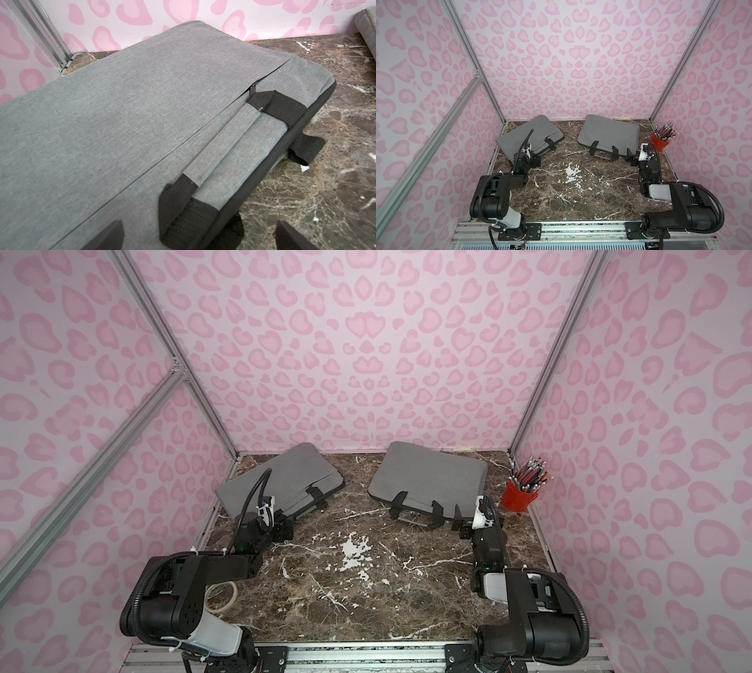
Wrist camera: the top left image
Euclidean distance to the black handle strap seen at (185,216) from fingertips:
1 inch
